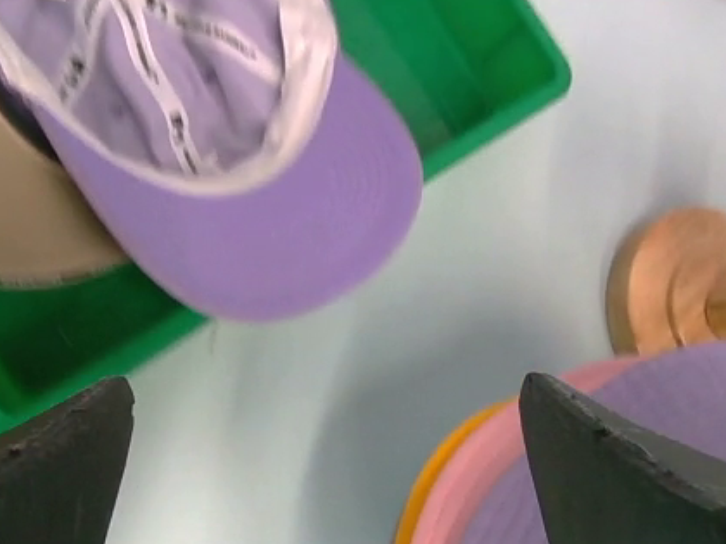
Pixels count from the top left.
Of the spot at (x=669, y=194) and the spot at (x=694, y=465), which lies nearer to the camera? Answer: The spot at (x=694, y=465)
I'd like to know which is nearer the camera: the spot at (x=215, y=135) or the spot at (x=668, y=166). Answer: The spot at (x=215, y=135)
Give me the range from the camera to the spot at (x=484, y=318). Answer: 0.428 meters
What's the distance to the spot at (x=571, y=480) from the camera position? Answer: 0.119 meters
